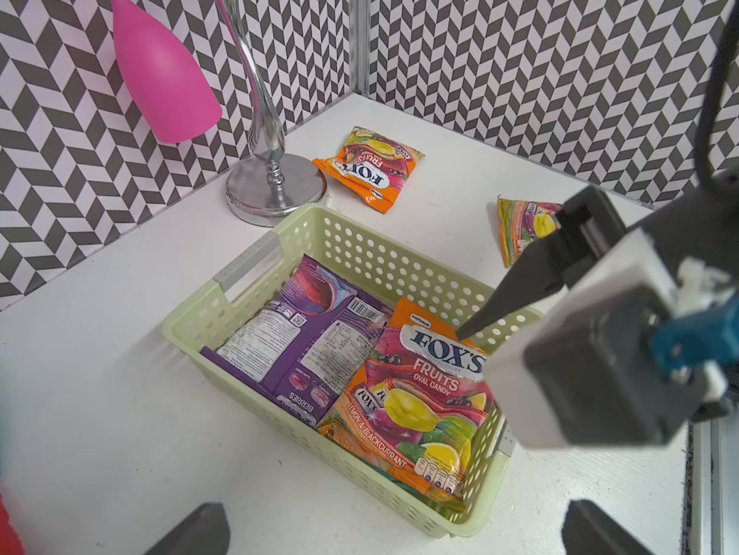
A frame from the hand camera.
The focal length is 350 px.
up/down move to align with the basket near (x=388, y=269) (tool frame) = down 0.066 m
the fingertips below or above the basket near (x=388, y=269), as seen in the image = below
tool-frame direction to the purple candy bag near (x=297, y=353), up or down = down
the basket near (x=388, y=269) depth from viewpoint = 0.415 m
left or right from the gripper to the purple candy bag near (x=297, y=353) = left
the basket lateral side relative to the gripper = right
